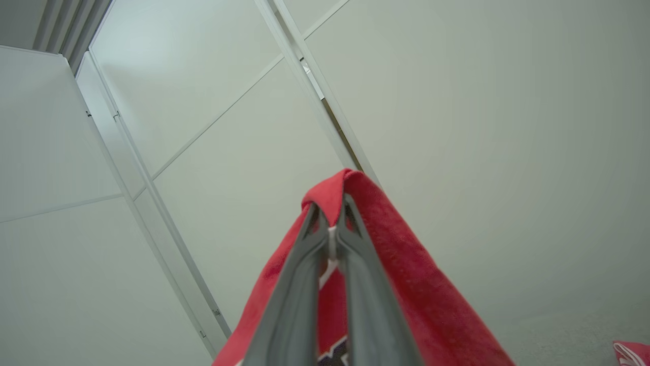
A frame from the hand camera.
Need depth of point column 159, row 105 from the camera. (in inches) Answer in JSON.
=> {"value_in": 42.6}
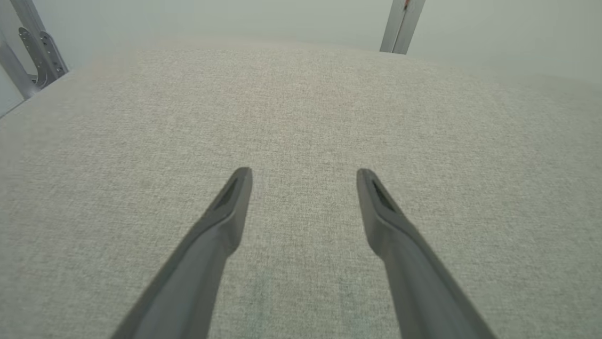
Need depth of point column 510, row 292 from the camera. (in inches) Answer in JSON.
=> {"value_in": 6.1}
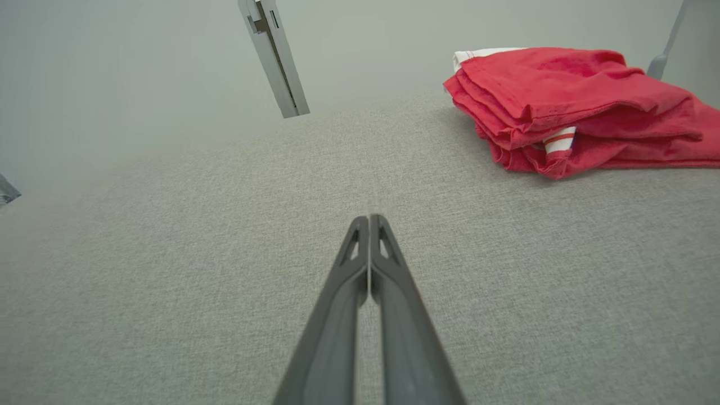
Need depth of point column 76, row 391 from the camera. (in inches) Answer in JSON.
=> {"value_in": 6.9}
